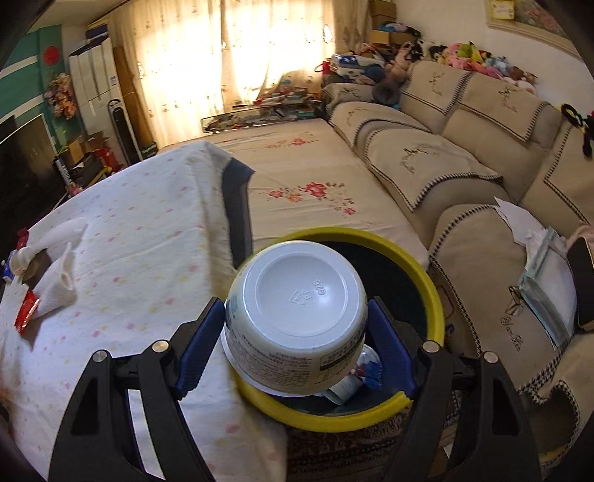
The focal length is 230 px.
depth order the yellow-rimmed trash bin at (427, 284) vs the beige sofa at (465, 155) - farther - the beige sofa
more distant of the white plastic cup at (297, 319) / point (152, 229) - point (152, 229)
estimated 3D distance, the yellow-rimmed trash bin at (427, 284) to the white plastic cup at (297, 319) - 0.19 m
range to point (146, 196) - 0.30 m
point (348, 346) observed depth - 0.10 m
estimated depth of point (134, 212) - 0.28 m
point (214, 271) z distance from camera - 0.21 m
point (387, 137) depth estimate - 1.06 m
